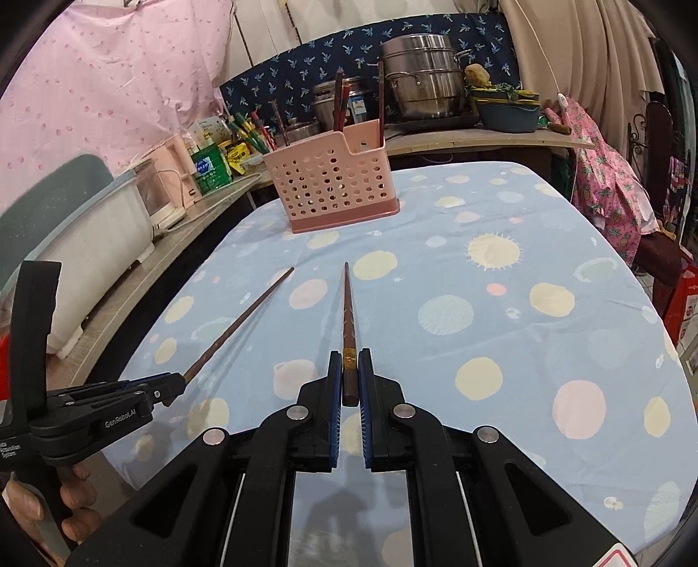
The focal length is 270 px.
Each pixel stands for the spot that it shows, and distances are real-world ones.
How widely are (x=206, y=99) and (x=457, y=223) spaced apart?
1325 millimetres

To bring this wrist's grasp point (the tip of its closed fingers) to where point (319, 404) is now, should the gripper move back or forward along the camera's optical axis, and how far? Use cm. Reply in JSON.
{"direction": "back", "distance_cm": 4.5}

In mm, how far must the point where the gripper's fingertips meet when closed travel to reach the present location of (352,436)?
72

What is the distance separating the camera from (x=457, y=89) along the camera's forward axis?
0.668 meters

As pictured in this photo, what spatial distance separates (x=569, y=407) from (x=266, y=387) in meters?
0.240

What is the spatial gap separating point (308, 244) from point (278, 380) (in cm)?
22.9

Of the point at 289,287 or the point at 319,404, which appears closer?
the point at 319,404

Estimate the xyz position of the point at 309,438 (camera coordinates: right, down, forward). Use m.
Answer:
(-0.012, 0.042, 0.070)

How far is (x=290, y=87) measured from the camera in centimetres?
98.7

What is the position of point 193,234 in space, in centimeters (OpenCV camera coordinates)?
(-32.4, -12.0, 47.9)

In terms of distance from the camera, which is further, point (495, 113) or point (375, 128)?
point (495, 113)

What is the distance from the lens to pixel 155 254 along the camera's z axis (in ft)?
1.489

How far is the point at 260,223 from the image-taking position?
0.542 m

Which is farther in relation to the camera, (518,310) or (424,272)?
(424,272)

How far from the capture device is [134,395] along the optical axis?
0.111m

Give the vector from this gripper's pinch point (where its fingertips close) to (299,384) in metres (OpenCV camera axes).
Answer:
(-0.044, 0.039, 0.084)

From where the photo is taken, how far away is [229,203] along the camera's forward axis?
1.946ft

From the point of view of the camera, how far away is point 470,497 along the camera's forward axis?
0.171 ft

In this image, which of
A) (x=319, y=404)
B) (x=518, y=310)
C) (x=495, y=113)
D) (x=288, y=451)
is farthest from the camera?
(x=495, y=113)

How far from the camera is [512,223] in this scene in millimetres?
296

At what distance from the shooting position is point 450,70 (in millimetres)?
610

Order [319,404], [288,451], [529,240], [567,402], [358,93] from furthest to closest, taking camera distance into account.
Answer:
[358,93], [529,240], [567,402], [319,404], [288,451]

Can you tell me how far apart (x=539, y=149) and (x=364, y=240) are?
29.40 inches

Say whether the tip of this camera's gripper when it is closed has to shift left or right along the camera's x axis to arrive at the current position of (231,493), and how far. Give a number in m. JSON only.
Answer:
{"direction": "left", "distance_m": 0.034}

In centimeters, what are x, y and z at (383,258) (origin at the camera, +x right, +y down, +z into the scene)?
(3.9, -4.1, 31.4)

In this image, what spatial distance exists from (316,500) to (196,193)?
912mm

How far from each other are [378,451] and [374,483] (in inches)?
4.17
